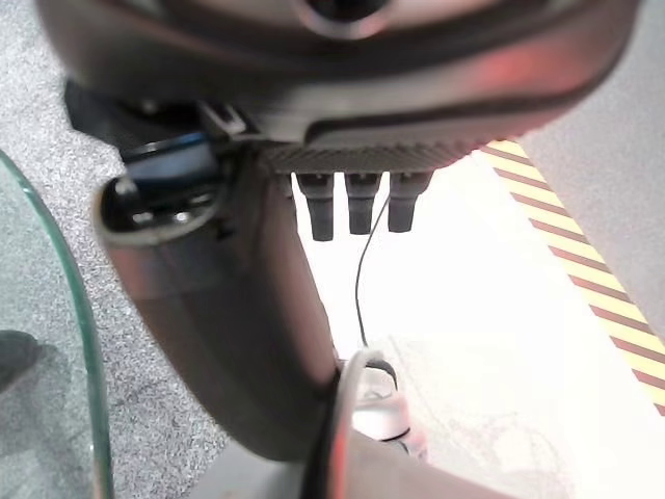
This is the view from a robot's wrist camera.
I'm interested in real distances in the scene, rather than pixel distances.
Prompt: What is the distance between the spot at (352, 75) and the spot at (50, 35), measured point to point?
Response: 4.1 centimetres

Prompt: How far off is the spot at (352, 75) from whoever took this picture?
Response: 4.4 centimetres

Prompt: How far is the spot at (215, 403) to the spot at (28, 287)?
Response: 75.1 centimetres

Prompt: How far does the camera sit from the spot at (28, 287)?
Response: 59.1 centimetres

